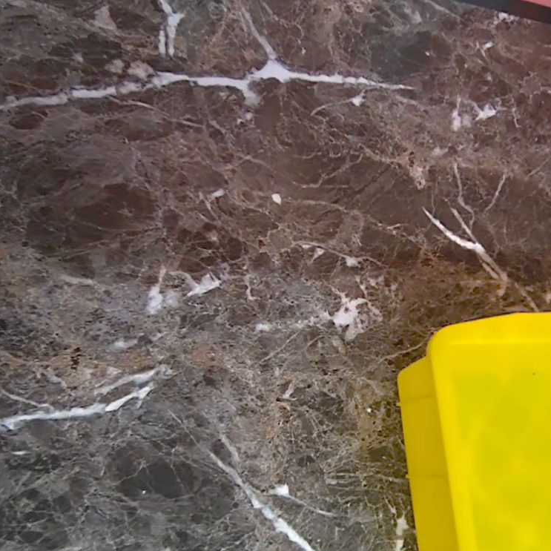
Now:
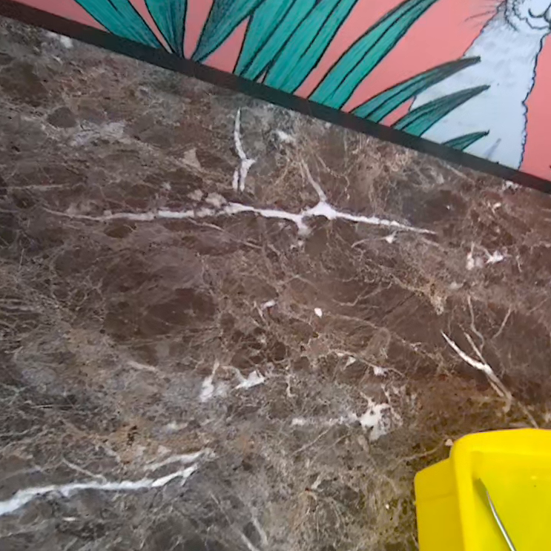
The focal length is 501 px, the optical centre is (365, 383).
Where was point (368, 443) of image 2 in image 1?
[344, 343]
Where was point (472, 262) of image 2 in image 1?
[459, 121]
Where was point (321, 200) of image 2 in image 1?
[270, 59]
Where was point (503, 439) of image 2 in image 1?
[490, 329]
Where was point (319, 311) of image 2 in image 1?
[277, 198]
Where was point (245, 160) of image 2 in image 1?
[172, 15]
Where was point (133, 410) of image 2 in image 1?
[73, 330]
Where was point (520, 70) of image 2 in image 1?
out of view
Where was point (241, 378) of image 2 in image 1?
[193, 284]
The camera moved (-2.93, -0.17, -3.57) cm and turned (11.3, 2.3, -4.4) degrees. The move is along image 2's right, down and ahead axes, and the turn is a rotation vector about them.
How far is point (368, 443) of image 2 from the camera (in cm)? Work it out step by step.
In image 1: (344, 343)
Lens distortion: small
Without the rotation = (344, 343) rotated by (-11.3, -2.3, 4.4) degrees = (323, 440)
Parallax in x = 323 - 368 = -45 px
Pixels from centre = 323 - 365 = -42 px
Depth = (focal length * move right - pixels from centre * move ahead) / parallax = (501 * (-2.93) - (-42) * (-3.57)) / (-45) = (-1467.93 - 149.94) / (-45) = -1617.87 / (-45) = 36.0 cm
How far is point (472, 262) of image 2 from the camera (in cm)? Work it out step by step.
In image 1: (459, 121)
Lens distortion: small, but non-square pixels can throw off triangulation
Depth: about 44.3 cm
